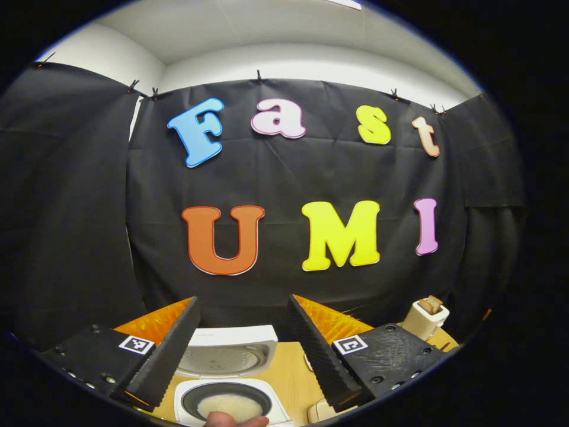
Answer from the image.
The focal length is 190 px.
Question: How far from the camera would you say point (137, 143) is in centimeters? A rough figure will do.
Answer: ~62 cm

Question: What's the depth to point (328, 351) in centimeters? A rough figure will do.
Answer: ~7 cm

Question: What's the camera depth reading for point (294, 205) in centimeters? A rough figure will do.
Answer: ~72 cm

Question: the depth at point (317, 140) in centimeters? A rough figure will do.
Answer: ~74 cm

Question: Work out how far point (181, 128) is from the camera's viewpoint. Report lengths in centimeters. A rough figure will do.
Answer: ~68 cm

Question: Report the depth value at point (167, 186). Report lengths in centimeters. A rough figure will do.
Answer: ~66 cm

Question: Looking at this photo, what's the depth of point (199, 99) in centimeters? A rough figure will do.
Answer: ~69 cm

